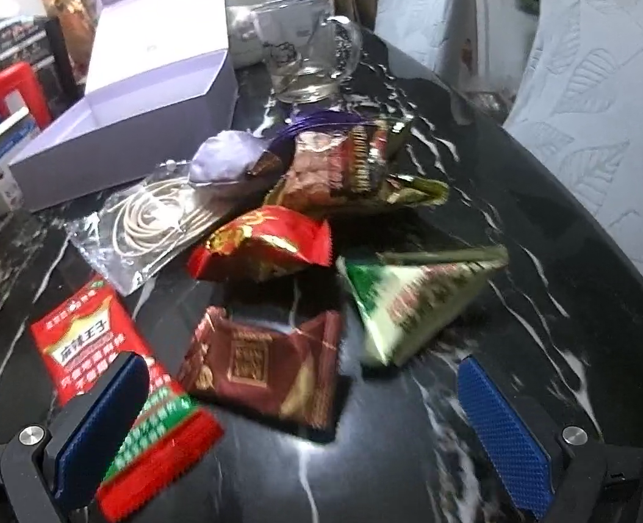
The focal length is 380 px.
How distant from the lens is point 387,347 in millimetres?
134

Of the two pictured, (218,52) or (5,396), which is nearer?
(5,396)

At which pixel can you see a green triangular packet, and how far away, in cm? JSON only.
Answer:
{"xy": [409, 296], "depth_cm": 13.7}

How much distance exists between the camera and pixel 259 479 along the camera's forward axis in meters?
0.114

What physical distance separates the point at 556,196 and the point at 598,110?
1.009ft

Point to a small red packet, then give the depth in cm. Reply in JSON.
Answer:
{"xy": [260, 245], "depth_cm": 16.0}

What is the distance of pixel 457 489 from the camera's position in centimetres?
10.2

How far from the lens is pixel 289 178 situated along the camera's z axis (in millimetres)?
189

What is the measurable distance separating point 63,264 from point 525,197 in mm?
315

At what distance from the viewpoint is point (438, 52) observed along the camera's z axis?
620mm

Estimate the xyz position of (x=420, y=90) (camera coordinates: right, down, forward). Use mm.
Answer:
(109, -184, 367)

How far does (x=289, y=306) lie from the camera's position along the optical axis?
17.2cm

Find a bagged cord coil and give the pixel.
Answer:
[144,218]

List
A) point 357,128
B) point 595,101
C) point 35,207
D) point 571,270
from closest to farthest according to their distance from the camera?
1. point 571,270
2. point 357,128
3. point 35,207
4. point 595,101

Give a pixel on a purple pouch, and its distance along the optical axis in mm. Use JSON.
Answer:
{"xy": [226, 155], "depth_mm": 215}

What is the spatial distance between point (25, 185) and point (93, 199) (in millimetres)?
87

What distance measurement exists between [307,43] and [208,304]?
0.278 metres

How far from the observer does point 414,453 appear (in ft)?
0.375

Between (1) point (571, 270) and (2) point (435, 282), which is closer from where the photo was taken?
(2) point (435, 282)

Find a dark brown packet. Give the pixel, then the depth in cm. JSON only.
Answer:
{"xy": [260, 364], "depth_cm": 13.4}

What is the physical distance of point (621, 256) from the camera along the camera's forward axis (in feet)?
0.527

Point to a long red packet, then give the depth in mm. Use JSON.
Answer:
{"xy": [90, 339], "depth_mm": 156}

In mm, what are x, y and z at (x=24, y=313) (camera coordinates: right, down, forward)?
(-196, 37, 191)
